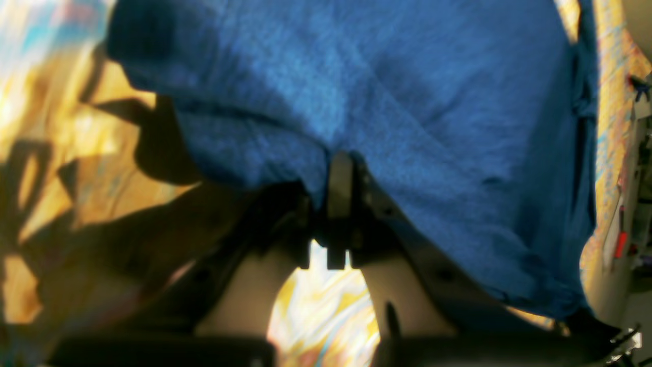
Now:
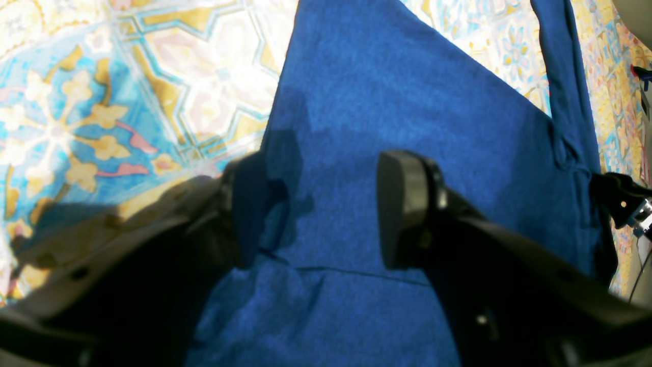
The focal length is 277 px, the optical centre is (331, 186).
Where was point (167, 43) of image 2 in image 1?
out of view
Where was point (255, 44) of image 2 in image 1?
out of view
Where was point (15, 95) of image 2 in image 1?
out of view
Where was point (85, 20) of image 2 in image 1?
out of view
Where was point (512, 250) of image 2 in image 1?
on the gripper
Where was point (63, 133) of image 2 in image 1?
out of view
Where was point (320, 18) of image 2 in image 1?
out of view
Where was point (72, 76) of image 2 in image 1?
out of view
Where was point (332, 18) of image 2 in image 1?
out of view
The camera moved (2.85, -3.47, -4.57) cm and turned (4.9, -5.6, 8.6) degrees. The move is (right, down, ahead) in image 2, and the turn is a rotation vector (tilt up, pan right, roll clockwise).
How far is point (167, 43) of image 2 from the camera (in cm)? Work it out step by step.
Match in image 1: out of view, so can't triangulate
Estimated depth ≈ 16.2 cm
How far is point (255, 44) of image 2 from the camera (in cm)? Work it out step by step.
Match in image 1: out of view, so can't triangulate
Estimated depth ≈ 18.7 cm
